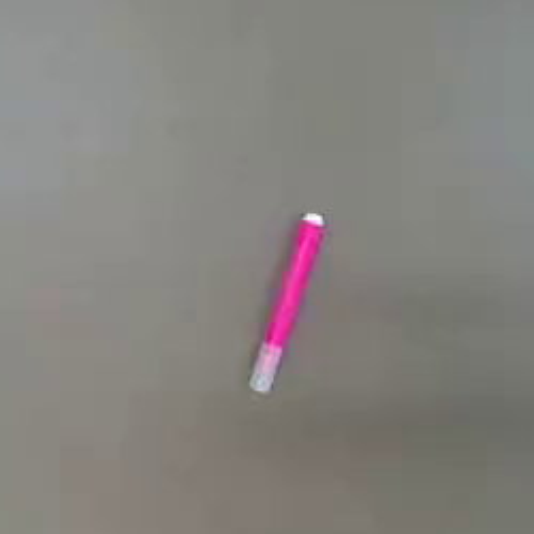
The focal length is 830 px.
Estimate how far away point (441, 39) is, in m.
0.567
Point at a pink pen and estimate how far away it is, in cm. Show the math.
Location: (312, 227)
Edges: (259, 391), (316, 214)
Size in the image = sqrt((316 - 259)^2 + (391 - 214)^2) = 186 px
True size ≈ 13.3 cm
Depth = focal length * true size / size in the image = 830 * 13.3 / 186 = 59.3 cm
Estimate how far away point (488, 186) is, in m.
0.582
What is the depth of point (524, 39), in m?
0.565
